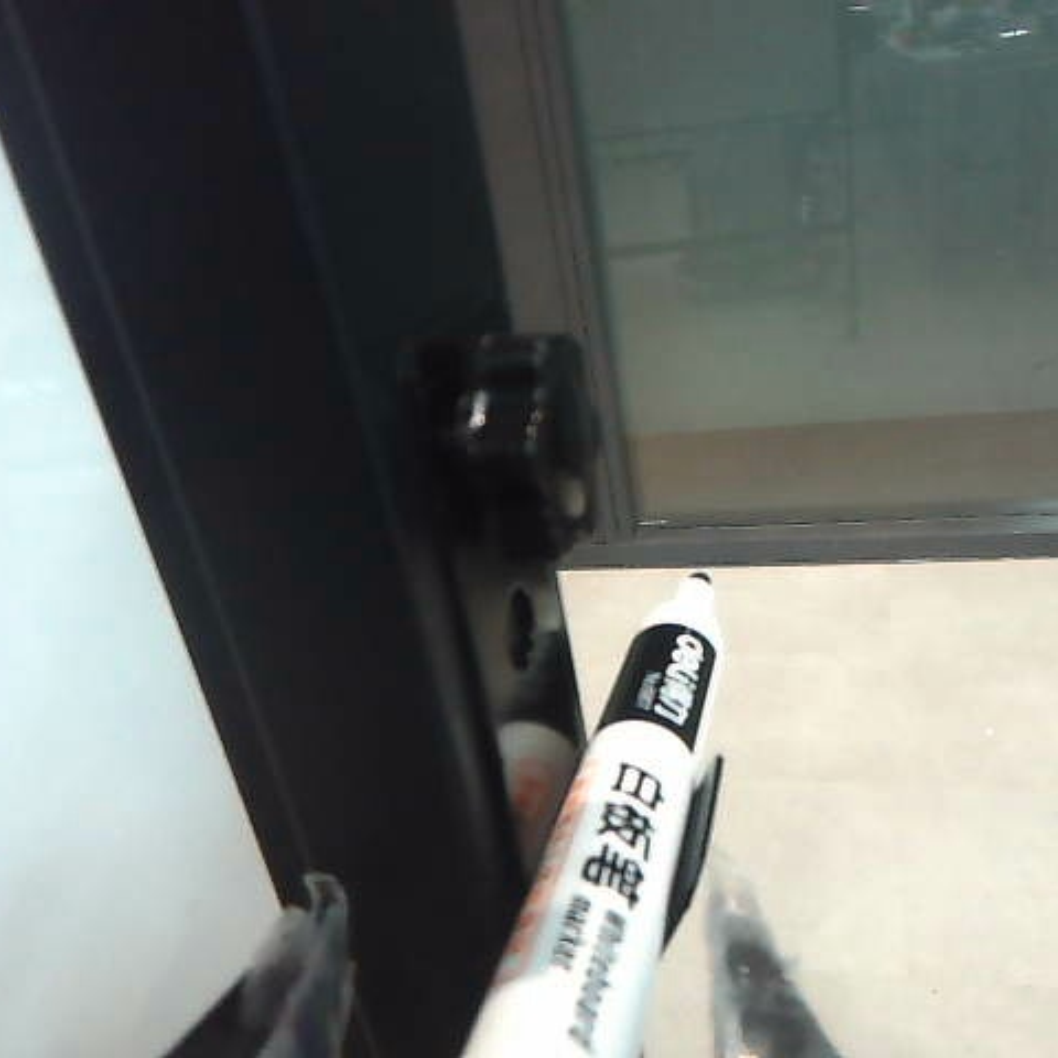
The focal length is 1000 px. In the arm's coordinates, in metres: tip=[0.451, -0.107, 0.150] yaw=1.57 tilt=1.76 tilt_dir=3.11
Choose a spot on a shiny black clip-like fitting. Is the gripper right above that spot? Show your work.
Shiny black clip-like fitting: at (505, 424)
Going straight down, the gripper lands at: (530, 934)
Offset right in the image ~ 0.003 m
Offset up in the image ~ 0.011 m
Image right, in the arm's axes = (cos(yaw), sin(yaw)) = (cos(1.57), sin(1.57)) = (0.001, 1.000)
Image up, in the arm's axes = (-sin(yaw), cos(yaw)) = (-1.000, 0.001)
Move = offset right * image right + offset up * image up = 0.003 * (0.001, 1.000) + 0.011 * (-1.000, 0.001) = (-0.011, 0.003) m
Target = tip + move = (0.451, -0.107) + (-0.011, 0.003) = (0.440, -0.104) m
Length of the move = sqrt((-0.011)**2 + 0.003**2) = 0.011 m
Lined up (within 0.02 m)? 0.011 < 0.02, so yes
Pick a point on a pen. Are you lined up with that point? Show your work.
Pen: at (622, 825)
Going straight down, the gripper lands at: (530, 934)
Offset right in the image ~ 0.008 m
Offset up in the image ~ 0.016 m
Image right, in the arm's axes = (cos(yaw), sin(yaw)) = (cos(1.57), sin(1.57)) = (0.001, 1.000)
Image up, in the arm's axes = (-sin(yaw), cos(yaw)) = (-1.000, 0.001)
Move = offset right * image right + offset up * image up = 0.008 * (0.001, 1.000) + 0.016 * (-1.000, 0.001) = (-0.016, 0.008) m
Target = tip + move = (0.451, -0.107) + (-0.016, 0.008) = (0.435, -0.099) m
Length of the move = sqrt((-0.016)**2 + 0.008**2) = 0.018 m
Lined up (within 0.02 m)? 0.018 < 0.02, so yes
